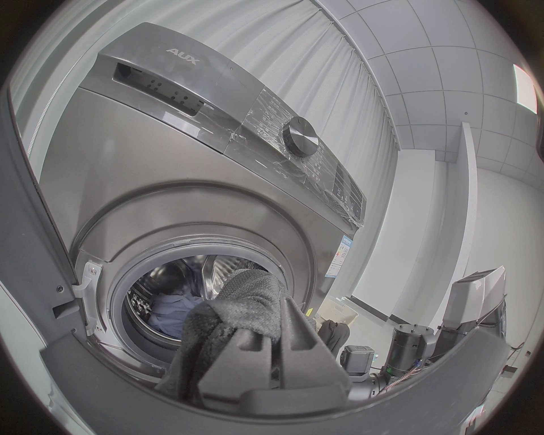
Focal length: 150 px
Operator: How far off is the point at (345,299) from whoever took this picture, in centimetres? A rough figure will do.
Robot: Close to 199cm.
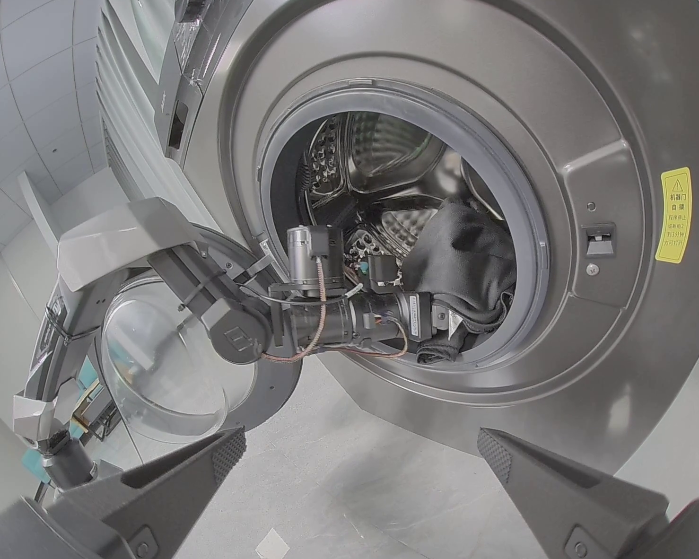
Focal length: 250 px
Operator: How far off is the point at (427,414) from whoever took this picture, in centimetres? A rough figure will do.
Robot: Close to 38cm.
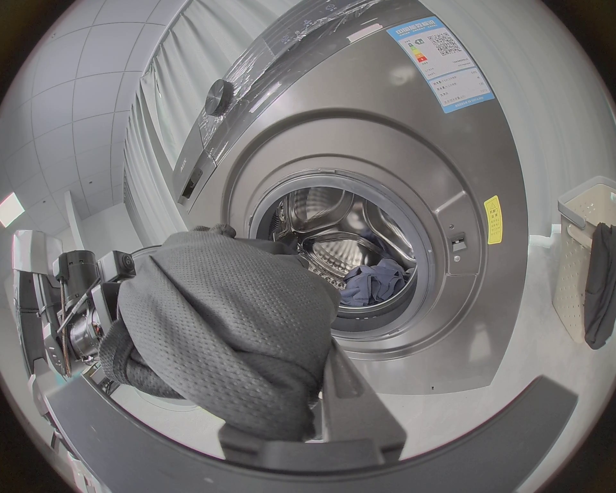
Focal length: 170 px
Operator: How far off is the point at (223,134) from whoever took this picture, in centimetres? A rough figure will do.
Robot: Close to 21cm.
